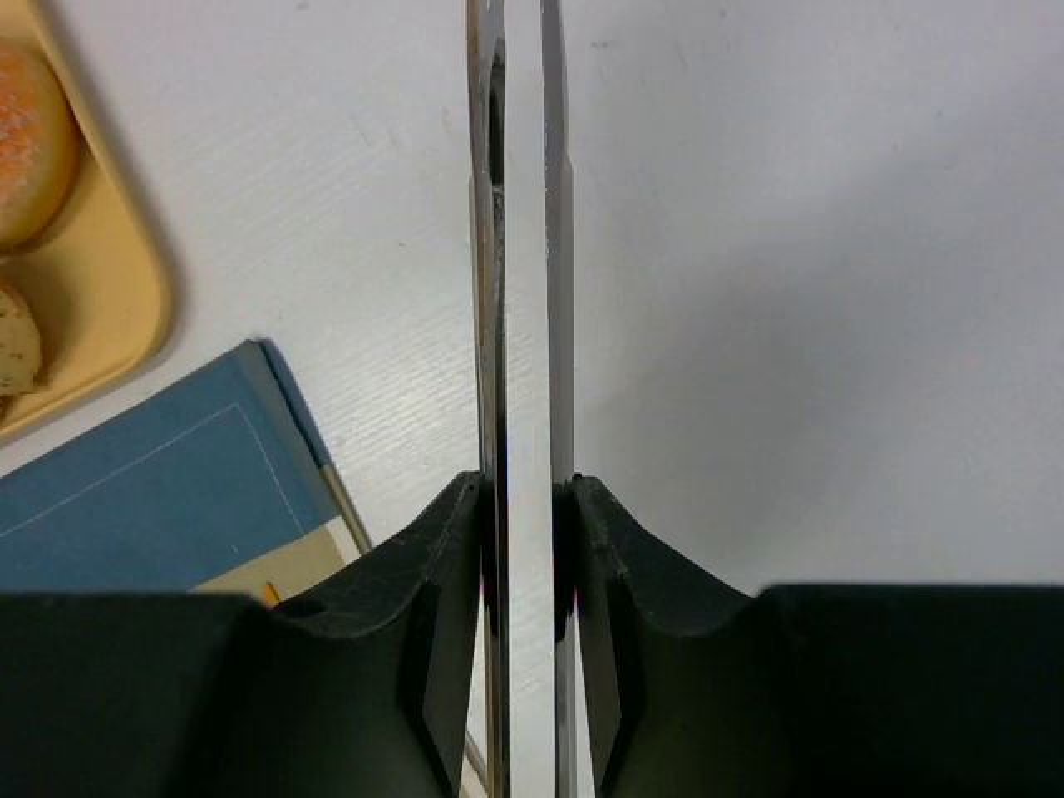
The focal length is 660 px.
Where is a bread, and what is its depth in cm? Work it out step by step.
Pixel: (39, 140)
Endpoints: (38, 57), (38, 233)
Size in pixels = 233 - 57 = 176 px
Physical size ~ 6.7 cm
Depth = focal length * physical size / size in pixels = 660 * 6.7 / 176 = 25.1 cm
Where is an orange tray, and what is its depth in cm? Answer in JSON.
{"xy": [90, 278], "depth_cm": 27.2}
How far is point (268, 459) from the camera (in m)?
0.271
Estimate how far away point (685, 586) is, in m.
0.082
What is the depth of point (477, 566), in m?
0.134
